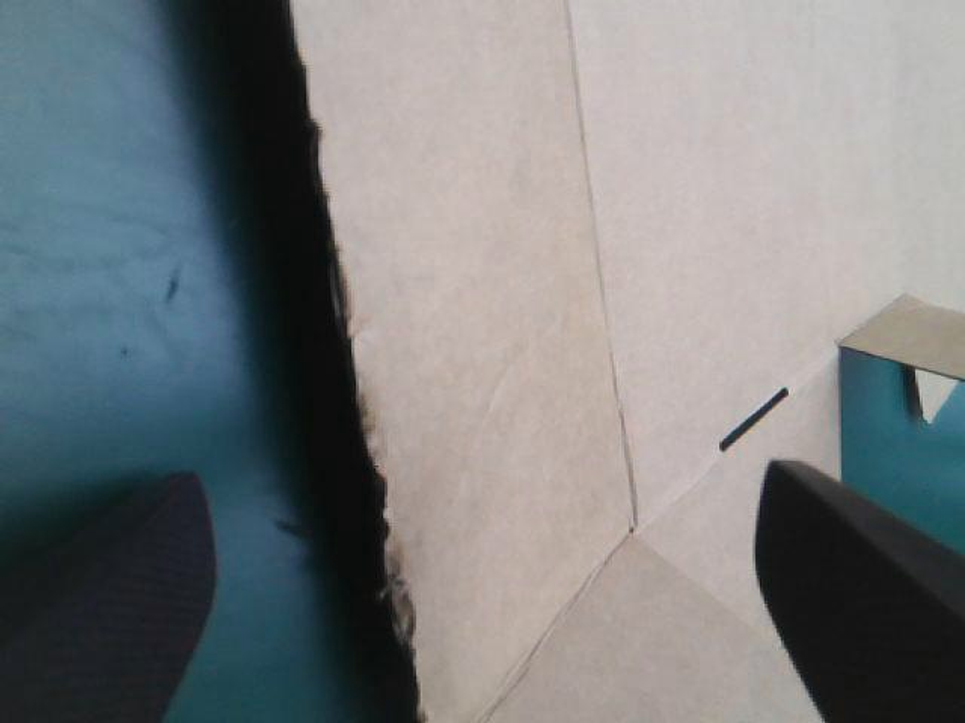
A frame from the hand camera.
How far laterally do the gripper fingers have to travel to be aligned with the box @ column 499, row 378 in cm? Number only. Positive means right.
0.5
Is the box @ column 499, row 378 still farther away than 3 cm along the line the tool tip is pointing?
Yes
